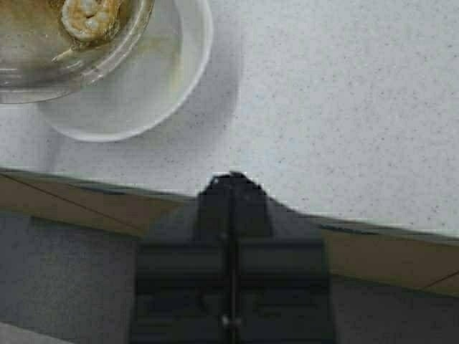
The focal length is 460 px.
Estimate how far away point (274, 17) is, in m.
0.367
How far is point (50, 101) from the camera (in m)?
0.330
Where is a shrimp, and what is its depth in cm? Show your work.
Location: (88, 19)
Edges: (62, 21), (116, 21)
Size in the image = 116 - 62 = 54 px
Real size: about 3.8 cm
Distance from the camera = focal length * real size / size in the image = 460 * 3.8 / 54 = 32.4 cm
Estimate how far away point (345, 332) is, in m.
1.193
